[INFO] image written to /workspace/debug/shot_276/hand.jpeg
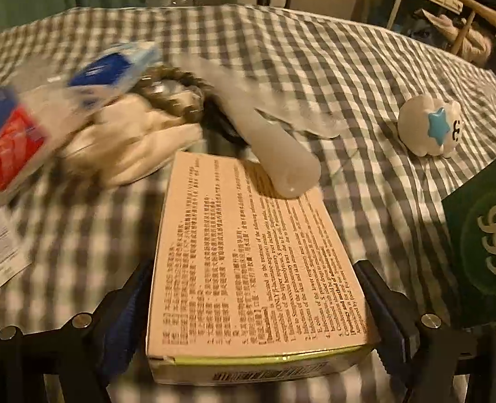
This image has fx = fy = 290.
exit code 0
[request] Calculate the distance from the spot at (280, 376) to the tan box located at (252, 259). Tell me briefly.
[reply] Roughly 4.3 cm in a straight line.
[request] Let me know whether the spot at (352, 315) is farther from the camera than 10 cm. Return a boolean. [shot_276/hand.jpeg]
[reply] False
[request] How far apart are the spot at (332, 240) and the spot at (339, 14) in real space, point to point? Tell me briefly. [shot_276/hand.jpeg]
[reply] About 169.2 cm apart.
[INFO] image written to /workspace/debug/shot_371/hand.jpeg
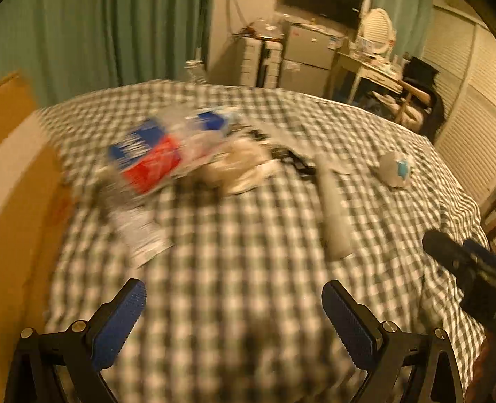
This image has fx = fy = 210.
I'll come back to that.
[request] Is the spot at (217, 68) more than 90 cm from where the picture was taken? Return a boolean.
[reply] True
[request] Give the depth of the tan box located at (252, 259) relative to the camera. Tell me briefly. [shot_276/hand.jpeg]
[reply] Somewhere near 9.5 cm.
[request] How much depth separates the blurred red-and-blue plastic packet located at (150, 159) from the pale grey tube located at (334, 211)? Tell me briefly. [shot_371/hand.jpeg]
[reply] 5.4 cm behind.
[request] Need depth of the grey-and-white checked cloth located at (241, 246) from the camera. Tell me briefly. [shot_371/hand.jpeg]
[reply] Looks like 16.6 cm.
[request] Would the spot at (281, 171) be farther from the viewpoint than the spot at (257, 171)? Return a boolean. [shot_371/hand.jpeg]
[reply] True
